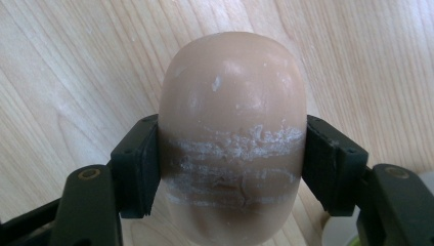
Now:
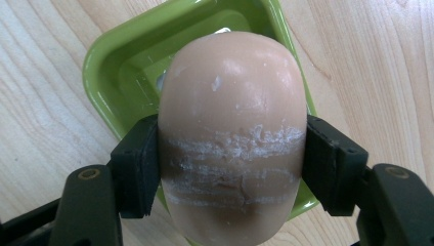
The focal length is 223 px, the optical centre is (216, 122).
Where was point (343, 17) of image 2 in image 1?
out of view
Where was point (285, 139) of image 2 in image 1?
moved
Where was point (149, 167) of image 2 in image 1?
on the gripper
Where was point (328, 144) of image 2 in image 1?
on the gripper
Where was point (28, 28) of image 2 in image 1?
hidden
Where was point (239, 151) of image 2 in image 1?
moved
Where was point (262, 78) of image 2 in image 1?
moved
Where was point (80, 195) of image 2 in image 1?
on the gripper
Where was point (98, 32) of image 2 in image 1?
hidden
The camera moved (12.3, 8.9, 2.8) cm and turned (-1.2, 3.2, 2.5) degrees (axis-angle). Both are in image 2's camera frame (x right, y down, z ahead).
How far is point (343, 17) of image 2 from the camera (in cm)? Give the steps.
Match in image 1: out of view, so can't triangulate
Estimated depth ≈ 13.9 cm
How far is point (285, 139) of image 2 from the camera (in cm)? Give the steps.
Match in image 1: it moved, so can't triangulate
Estimated depth ≈ 7.2 cm
